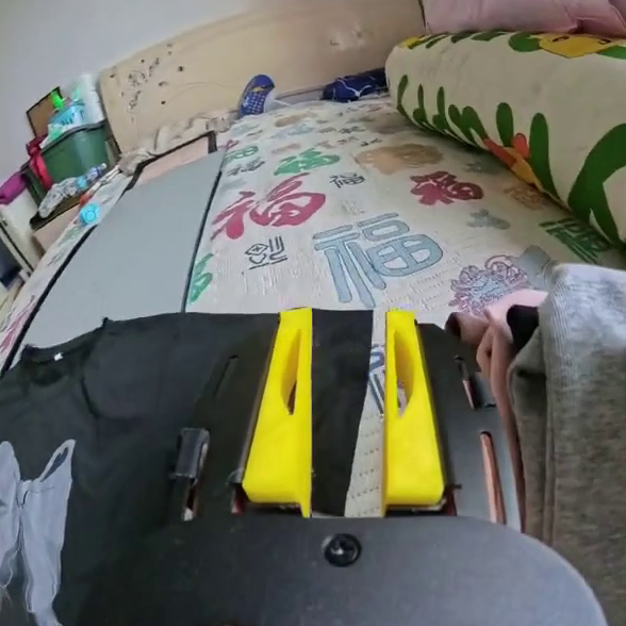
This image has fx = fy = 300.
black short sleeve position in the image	(111, 376)
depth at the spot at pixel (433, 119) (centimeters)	65
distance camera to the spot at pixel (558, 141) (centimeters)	30
